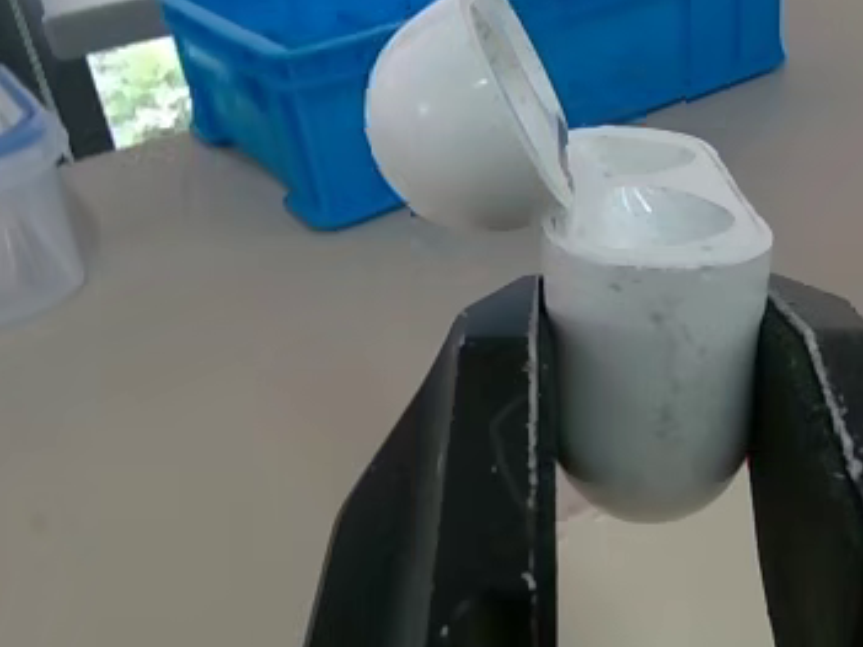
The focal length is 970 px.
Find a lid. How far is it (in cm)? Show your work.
Position in the image: (465, 129)
Opposite edges: (411, 18), (516, 227)
Size in the image = sqrt((516 - 411)^2 + (227 - 18)^2) = 234 px
Actual size: about 2.1 cm
Distance = focal length * actual size / size in the image = 970 * 2.1 / 234 = 8.7 cm
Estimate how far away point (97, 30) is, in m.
0.642
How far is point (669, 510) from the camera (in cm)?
8.5
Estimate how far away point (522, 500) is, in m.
0.063
